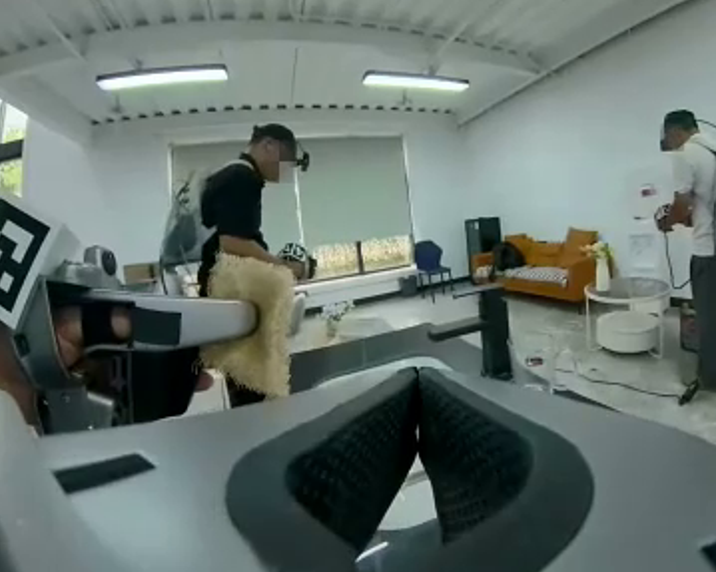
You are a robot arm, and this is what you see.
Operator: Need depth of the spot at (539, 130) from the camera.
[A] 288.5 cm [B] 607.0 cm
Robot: A
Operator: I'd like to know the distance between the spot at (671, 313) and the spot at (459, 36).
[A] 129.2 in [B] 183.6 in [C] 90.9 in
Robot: A
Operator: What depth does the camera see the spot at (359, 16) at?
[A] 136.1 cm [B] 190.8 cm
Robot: B
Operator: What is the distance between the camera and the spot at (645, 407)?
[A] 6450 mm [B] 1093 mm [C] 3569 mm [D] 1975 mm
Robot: B
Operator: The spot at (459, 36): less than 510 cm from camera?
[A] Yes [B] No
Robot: A
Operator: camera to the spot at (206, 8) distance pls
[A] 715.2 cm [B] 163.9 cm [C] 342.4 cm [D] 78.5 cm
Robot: B
